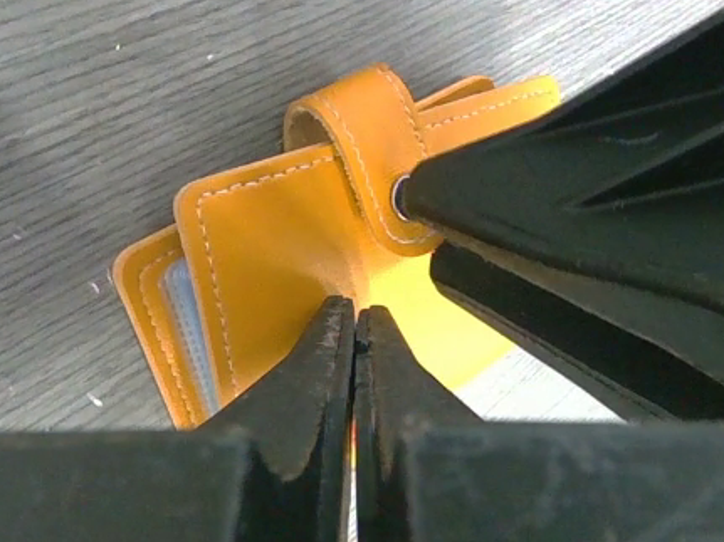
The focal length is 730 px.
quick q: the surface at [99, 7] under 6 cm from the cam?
no
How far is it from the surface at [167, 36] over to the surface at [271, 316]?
roughly 5.4 cm
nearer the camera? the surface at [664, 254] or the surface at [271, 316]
the surface at [664, 254]
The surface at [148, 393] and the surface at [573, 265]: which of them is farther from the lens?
the surface at [148, 393]
